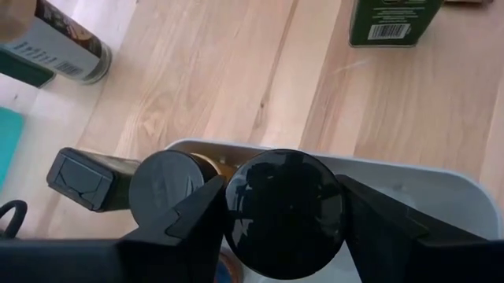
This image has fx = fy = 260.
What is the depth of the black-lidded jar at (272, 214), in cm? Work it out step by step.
True span ≈ 3.8 cm
Edge pixels: (230, 214), (346, 214)
Span in the image = 346 − 230 = 116 px
Depth = focal length × true span ÷ span in the image = 260 × 3.8 ÷ 116 = 8.5 cm
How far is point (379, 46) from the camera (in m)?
0.232
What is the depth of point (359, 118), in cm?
22.4
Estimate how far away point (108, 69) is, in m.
0.296
